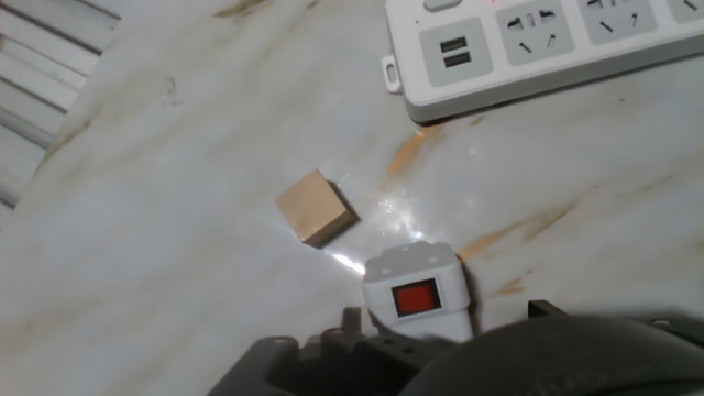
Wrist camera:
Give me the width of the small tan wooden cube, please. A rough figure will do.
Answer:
32 mm
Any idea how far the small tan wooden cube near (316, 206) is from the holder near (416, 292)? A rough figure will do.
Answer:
84 mm
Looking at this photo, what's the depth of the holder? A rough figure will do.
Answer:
207 mm
